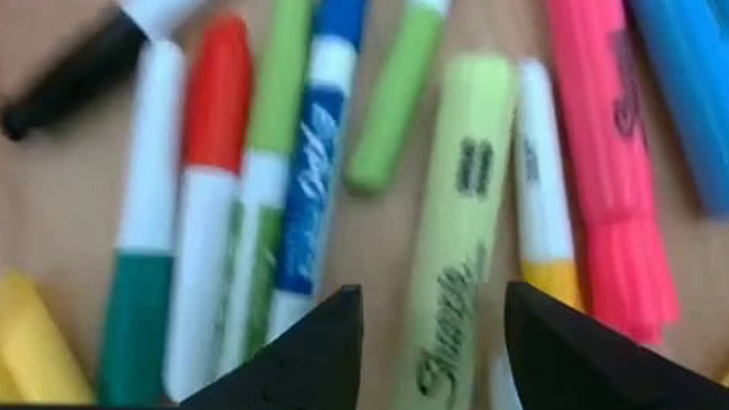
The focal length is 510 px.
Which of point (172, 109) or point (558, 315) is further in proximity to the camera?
point (172, 109)

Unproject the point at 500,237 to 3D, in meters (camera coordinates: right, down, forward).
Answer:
(0.034, 0.008, 0.123)

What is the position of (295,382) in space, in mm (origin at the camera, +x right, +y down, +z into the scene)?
(-9, 22, 63)

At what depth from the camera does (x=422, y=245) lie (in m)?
0.115

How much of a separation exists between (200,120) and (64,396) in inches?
2.66

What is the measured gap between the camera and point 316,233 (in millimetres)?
119

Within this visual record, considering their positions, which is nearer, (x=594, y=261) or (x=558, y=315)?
(x=558, y=315)

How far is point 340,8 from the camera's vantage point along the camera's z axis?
126mm

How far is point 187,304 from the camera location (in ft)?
0.377

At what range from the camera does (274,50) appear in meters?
0.124

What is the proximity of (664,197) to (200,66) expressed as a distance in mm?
124

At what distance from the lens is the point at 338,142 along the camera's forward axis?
0.404 feet

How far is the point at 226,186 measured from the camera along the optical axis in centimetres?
12.0

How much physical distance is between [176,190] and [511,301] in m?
0.080

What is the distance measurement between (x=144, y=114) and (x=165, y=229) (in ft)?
0.092

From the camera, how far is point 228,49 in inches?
4.87

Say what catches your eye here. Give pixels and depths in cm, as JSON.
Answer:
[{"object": "pale yellow-green highlighter", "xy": [449, 276], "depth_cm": 11.1}, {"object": "pink highlighter", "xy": [597, 119], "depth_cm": 11.8}, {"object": "red cap", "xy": [217, 97], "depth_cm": 12.2}, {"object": "black cap", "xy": [128, 27], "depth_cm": 12.2}, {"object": "blue-and-white marker", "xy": [324, 136], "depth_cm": 12.1}]
